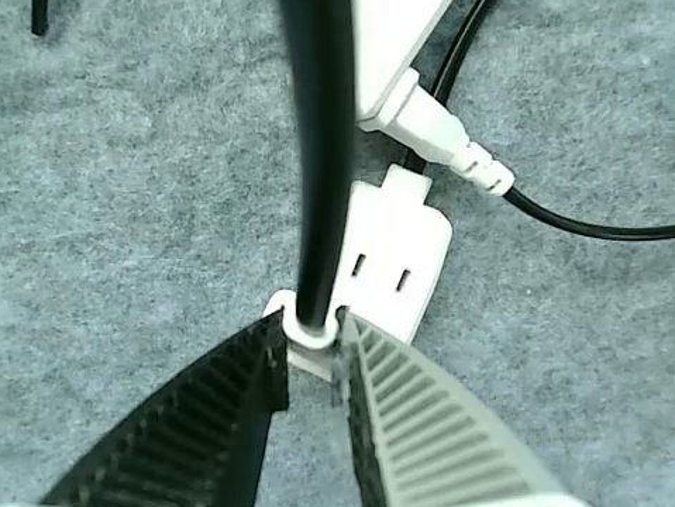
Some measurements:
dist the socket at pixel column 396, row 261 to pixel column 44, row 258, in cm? 9.2 cm.
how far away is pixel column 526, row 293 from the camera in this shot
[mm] 181 mm.
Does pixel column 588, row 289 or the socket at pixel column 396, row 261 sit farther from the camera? Pixel column 588, row 289.
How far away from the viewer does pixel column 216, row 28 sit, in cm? 15.6 cm.
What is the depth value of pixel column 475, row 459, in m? 0.090 m.
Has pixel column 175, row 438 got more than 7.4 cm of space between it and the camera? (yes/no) Yes.
